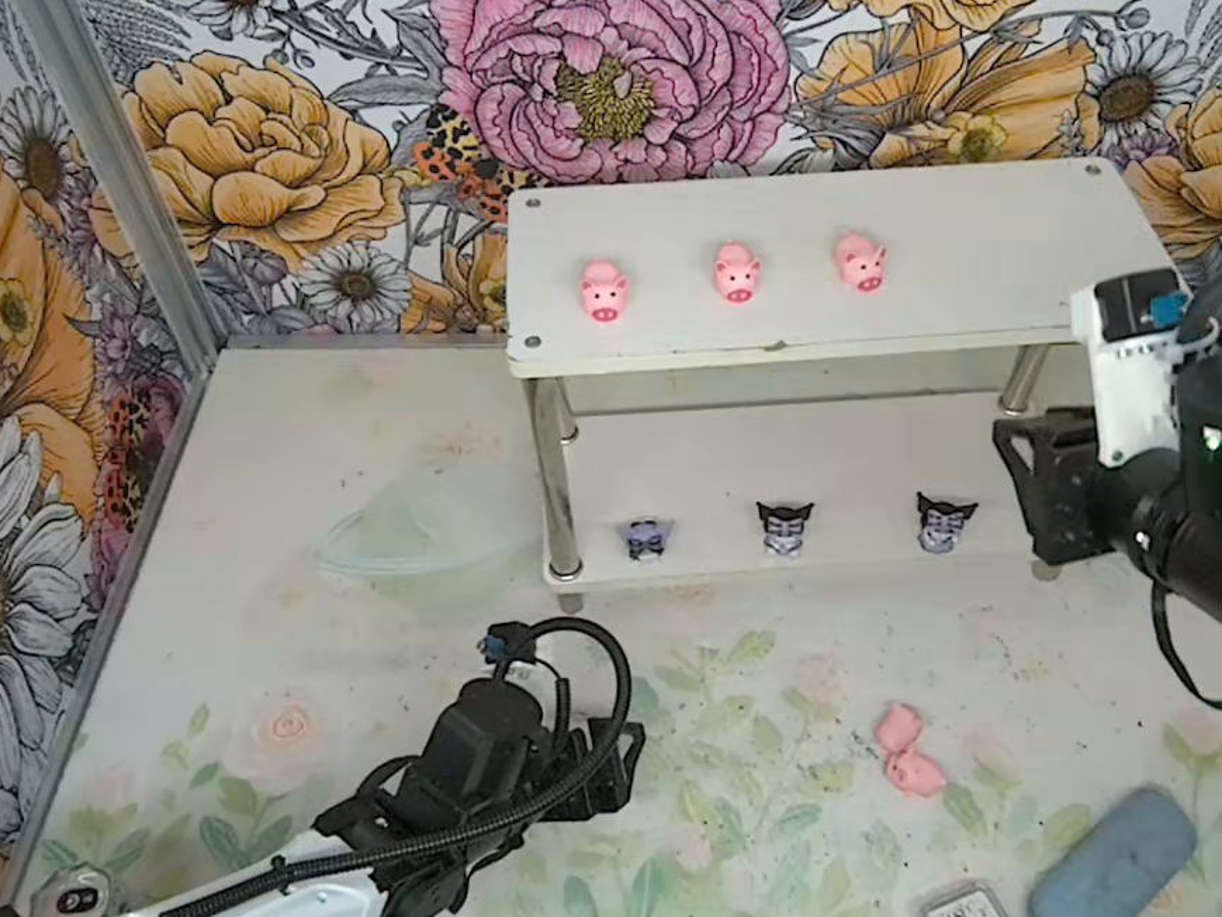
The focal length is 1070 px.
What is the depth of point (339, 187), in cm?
110.2
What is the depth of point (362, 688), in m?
0.953
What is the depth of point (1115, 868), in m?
0.831
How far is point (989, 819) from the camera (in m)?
0.885
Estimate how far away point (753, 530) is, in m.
0.959
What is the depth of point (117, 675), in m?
0.951
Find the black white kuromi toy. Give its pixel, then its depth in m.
(783, 526), 0.939 m
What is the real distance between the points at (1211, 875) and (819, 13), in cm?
80.7
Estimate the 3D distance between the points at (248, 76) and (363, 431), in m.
0.367
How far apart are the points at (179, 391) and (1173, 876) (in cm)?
110.3
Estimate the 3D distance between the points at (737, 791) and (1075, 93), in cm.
73.0
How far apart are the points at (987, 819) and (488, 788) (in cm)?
44.1
